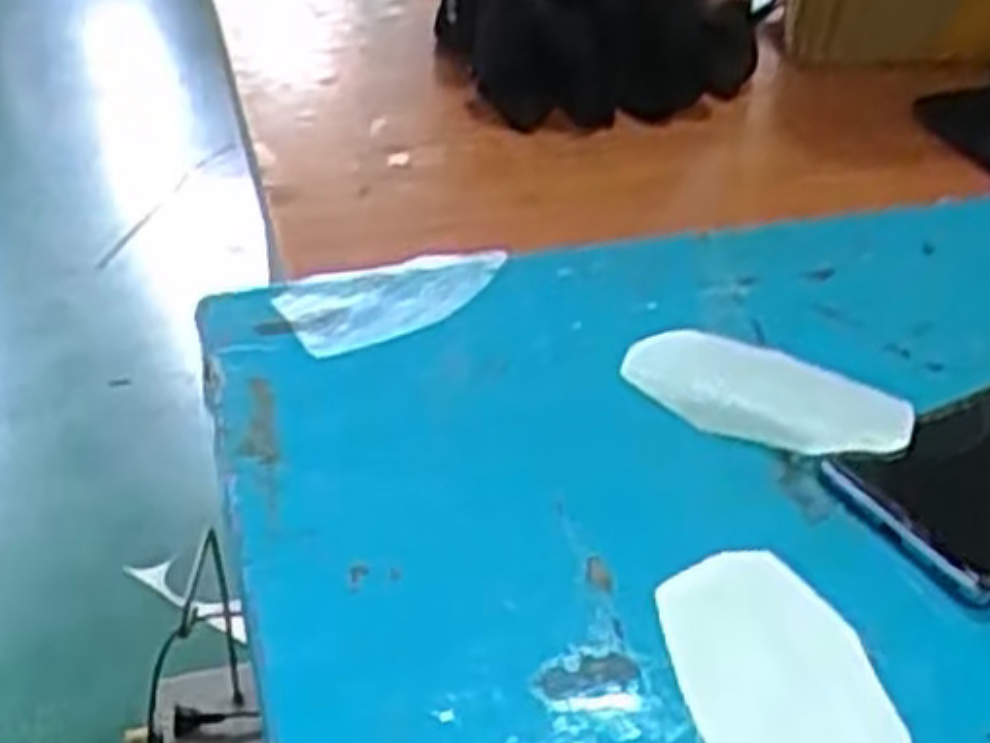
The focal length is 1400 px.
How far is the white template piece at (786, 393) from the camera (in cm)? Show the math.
Endpoints: (621, 360), (911, 437)
Actual span ≈ 10.4 cm
Span in the image = sqrt((911 - 621)^2 + (437 - 360)^2) = 300 px
Depth = focal length * actual span / span in the image = 1400 * 10.4 / 300 = 48.5 cm
